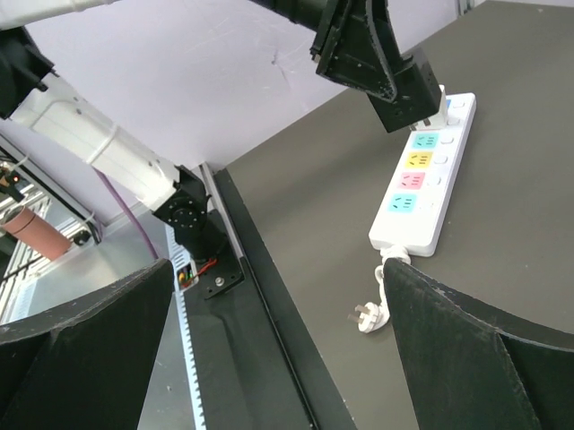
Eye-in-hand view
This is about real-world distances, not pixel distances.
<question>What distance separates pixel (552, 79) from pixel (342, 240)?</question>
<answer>41.2 centimetres.</answer>
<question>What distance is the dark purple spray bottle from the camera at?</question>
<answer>No dark purple spray bottle in view.</answer>
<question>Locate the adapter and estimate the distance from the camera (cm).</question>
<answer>(408, 94), 36.5 centimetres</answer>
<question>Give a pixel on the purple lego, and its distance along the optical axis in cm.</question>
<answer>Not in view.</answer>
